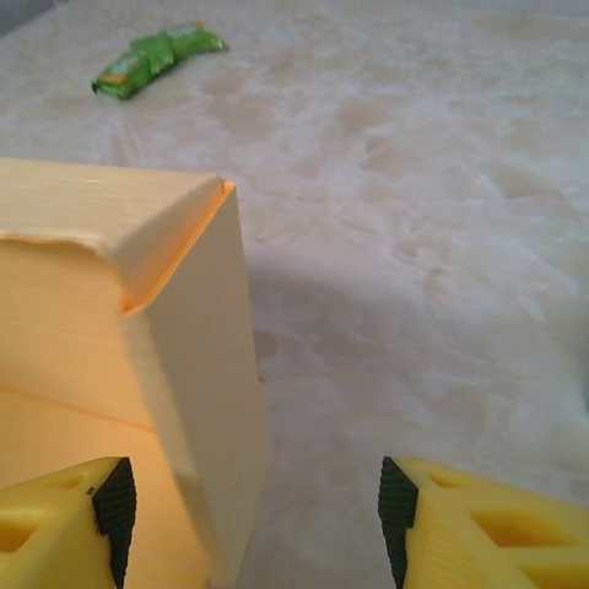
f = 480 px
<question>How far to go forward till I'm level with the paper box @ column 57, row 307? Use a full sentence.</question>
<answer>The gripper's remaining advance to be level with the paper box @ column 57, row 307 is 0.066 metres.</answer>
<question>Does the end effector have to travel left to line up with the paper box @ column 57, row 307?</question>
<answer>yes</answer>
